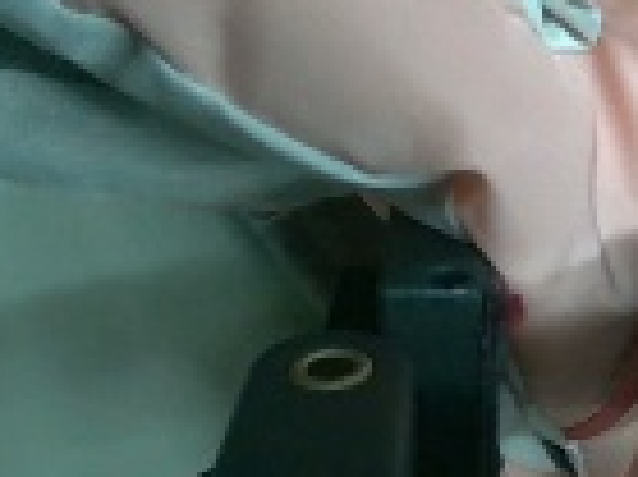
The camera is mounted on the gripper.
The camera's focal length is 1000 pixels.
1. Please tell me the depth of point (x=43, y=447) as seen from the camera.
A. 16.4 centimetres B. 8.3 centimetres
A
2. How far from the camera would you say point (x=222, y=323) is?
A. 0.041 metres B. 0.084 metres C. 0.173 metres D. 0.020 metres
C
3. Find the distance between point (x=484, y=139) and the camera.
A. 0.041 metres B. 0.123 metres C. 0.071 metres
C
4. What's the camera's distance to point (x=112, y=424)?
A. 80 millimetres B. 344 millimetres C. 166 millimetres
C
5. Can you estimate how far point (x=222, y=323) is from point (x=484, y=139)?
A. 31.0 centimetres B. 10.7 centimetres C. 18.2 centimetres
B
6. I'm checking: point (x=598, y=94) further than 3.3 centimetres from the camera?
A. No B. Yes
B
